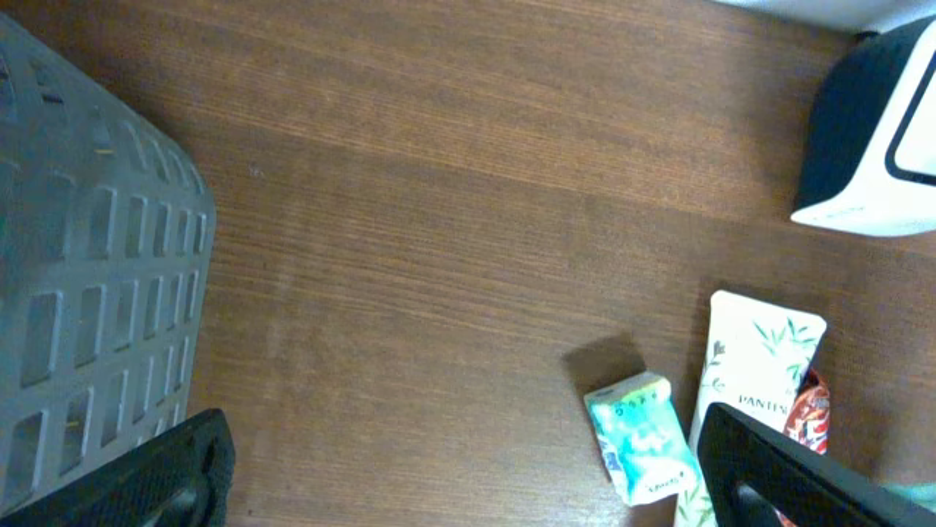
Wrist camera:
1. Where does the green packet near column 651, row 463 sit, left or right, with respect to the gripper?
right
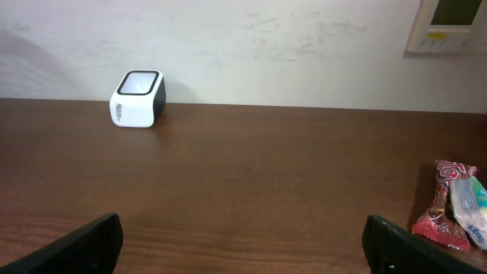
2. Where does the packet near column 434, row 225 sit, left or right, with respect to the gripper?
right
